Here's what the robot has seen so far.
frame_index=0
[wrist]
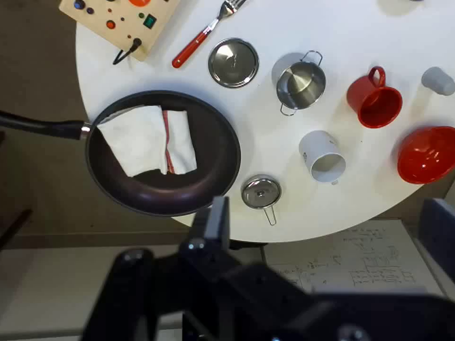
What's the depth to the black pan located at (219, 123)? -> ~72.8 centimeters
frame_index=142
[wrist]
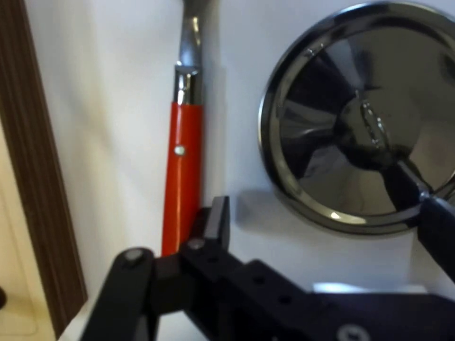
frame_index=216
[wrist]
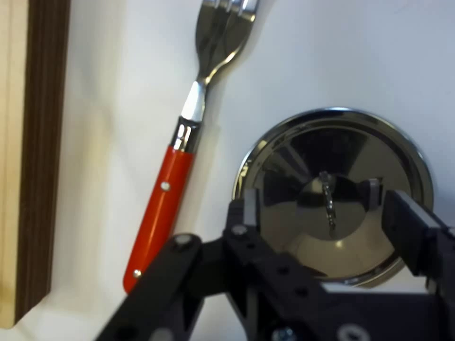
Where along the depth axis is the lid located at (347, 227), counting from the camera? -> ~17.5 centimeters
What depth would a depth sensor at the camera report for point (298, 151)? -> ~17.1 centimeters
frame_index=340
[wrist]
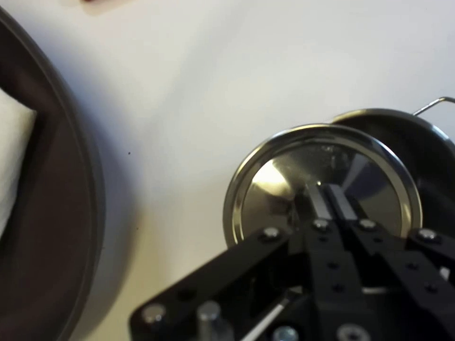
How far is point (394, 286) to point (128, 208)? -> ~22.0 centimeters
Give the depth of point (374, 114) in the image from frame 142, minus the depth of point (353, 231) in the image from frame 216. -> -3.3 centimeters
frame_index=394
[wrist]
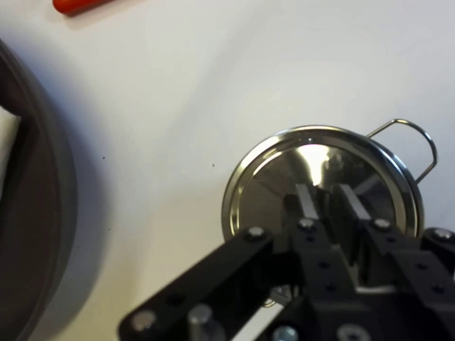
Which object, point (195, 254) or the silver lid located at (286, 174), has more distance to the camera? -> Point (195, 254)
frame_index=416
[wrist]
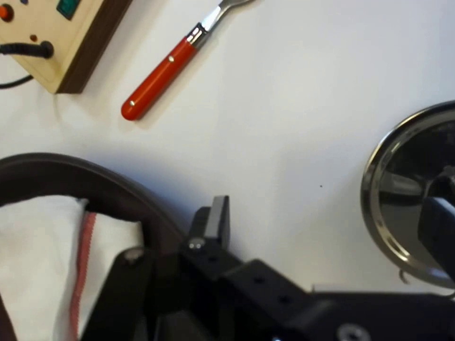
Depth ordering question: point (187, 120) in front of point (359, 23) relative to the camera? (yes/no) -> No
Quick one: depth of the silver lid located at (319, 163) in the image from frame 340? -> ~17.8 centimeters
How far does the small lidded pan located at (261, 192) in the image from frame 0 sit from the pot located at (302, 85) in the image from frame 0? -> ~30.8 centimeters
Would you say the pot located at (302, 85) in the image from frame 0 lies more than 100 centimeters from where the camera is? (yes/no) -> No
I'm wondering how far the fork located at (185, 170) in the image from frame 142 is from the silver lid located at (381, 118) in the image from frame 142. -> ~8.7 centimeters
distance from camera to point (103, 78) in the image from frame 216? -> ~18.4 centimeters
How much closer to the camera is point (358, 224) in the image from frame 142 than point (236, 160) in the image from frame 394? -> 10.1 centimeters
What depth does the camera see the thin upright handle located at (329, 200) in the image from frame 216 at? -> ~17.4 centimeters
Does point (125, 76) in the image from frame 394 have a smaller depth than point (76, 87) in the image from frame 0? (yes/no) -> Yes
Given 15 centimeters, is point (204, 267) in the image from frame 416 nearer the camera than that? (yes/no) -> Yes
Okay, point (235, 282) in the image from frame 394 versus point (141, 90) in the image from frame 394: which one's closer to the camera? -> Point (235, 282) in the image from frame 394
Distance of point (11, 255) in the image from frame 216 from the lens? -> ~18.2 centimeters
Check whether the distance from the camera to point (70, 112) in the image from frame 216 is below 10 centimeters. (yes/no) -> No
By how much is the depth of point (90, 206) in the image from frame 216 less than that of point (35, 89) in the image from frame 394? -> 3.9 centimeters
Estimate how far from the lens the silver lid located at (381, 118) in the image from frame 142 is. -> ~14.3 centimeters
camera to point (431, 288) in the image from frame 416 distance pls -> ~24.5 centimeters
